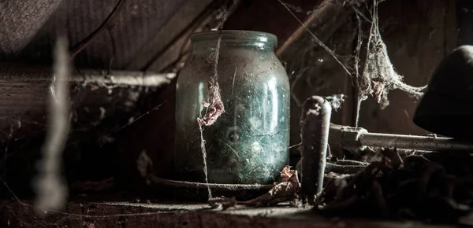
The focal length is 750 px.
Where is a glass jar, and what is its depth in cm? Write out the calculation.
Location: (242, 115)
Endpoints: (229, 182), (237, 31)
Apparent size = √((237 − 229)² + (182 − 31)²) = 151 px
Physical size ≈ 14.5 cm
Distance = focal length × physical size / apparent size = 750 × 14.5 / 151 = 72.0 cm
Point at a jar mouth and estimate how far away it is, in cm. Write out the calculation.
Location: (237, 38)
Endpoints: (191, 35), (277, 39)
Apparent size = √((277 − 191)² + (39 − 35)²) = 86 px
Physical size ≈ 8.2 cm
Distance = focal length × physical size / apparent size = 750 × 8.2 / 86 = 71.5 cm
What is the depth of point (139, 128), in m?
0.855
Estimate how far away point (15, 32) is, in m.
0.705
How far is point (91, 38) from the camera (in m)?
0.763
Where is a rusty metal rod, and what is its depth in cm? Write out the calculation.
Location: (314, 145)
Endpoints: (310, 204), (317, 96)
Apparent size = √((317 − 310)² + (204 − 96)²) = 108 px
Physical size ≈ 9.3 cm
Distance = focal length × physical size / apparent size = 750 × 9.3 / 108 = 64.6 cm
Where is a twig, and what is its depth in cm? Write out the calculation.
Location: (207, 185)
Endpoints: (147, 178), (272, 187)
Apparent size = √((272 − 147)² + (187 − 178)²) = 125 px
Physical size ≈ 12.0 cm
Distance = focal length × physical size / apparent size = 750 × 12.0 / 125 = 72.0 cm
